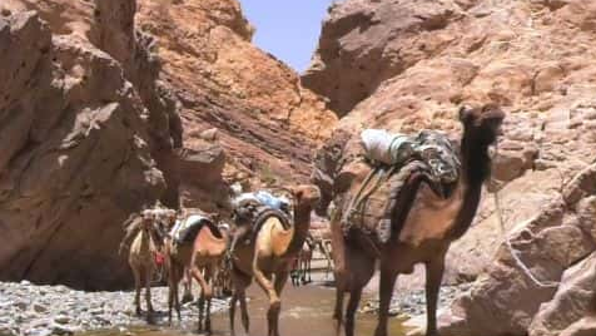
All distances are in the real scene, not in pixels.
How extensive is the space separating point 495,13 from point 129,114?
10.7 meters

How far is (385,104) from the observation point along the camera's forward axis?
909 inches

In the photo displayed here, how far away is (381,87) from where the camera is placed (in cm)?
2503

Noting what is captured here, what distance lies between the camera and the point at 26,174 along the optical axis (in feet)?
60.3

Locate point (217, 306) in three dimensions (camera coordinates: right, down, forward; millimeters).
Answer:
(-1736, 2975, 17106)

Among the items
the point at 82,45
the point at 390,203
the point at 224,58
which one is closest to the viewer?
the point at 390,203

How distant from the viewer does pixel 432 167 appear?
24.5 ft

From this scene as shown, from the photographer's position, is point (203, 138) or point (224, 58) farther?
point (224, 58)

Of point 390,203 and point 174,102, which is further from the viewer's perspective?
point 174,102

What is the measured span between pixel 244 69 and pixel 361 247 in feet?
203

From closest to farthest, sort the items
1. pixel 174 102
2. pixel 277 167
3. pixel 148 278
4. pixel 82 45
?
pixel 148 278 < pixel 82 45 < pixel 174 102 < pixel 277 167

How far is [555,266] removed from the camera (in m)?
11.4

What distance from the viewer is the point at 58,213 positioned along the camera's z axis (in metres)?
19.4

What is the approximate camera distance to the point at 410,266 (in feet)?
24.6

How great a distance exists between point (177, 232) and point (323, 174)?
41.8 feet

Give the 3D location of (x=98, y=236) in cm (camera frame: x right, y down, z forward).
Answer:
(-531, 181, 2105)

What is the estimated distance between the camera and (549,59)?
2019 centimetres

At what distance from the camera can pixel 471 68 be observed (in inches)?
873

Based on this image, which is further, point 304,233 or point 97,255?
point 97,255

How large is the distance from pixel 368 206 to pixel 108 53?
17.4 meters

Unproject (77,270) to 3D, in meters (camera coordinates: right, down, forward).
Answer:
(-5.86, 2.70, 20.92)

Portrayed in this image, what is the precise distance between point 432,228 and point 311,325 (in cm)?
713

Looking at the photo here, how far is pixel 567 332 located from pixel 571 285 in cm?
63
